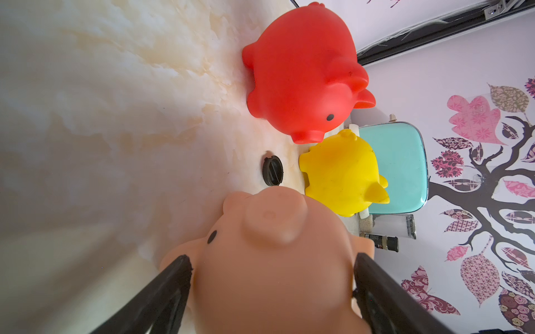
Gripper direction (vertical, image) to get closer to the peach-pink piggy bank at pixel x=274, y=258: up.
Compared with the red piggy bank at pixel x=311, y=78, the peach-pink piggy bank at pixel x=274, y=258 is, in distance from the camera, closer.
To align with the gripper, the red piggy bank at pixel x=311, y=78 must be shifted in the image frame to the left.
With respect to the yellow piggy bank at pixel x=348, y=184, the fingertips show up on the left side of the frame.
the peach-pink piggy bank at pixel x=274, y=258 is the destination; in depth from the camera, the yellow piggy bank at pixel x=348, y=184 goes closer
The vertical direction in the picture that takes the red piggy bank at pixel x=311, y=78 to the peach-pink piggy bank at pixel x=274, y=258 is down.
Sliding the red piggy bank at pixel x=311, y=78 over to the yellow piggy bank at pixel x=348, y=184 would move it in the image in this vertical direction: down.
